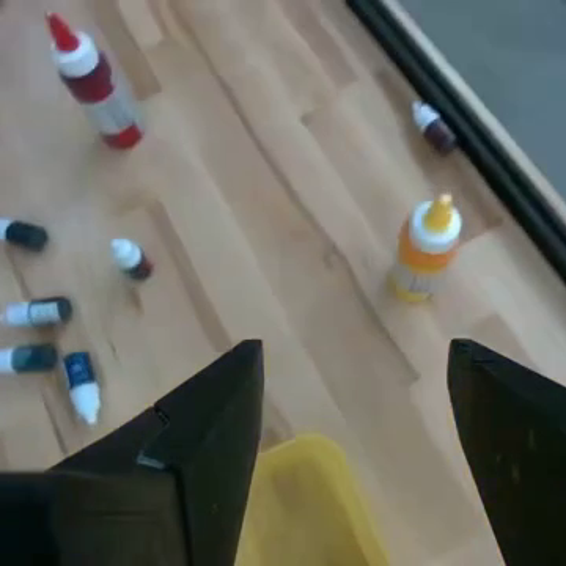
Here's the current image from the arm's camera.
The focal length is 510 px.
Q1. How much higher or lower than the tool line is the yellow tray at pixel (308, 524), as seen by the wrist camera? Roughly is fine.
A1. 199 mm down in the tool frame.

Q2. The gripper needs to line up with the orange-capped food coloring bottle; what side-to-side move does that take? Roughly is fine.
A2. About 51 mm right.

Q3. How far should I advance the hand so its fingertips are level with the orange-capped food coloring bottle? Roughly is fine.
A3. 175 mm or so.

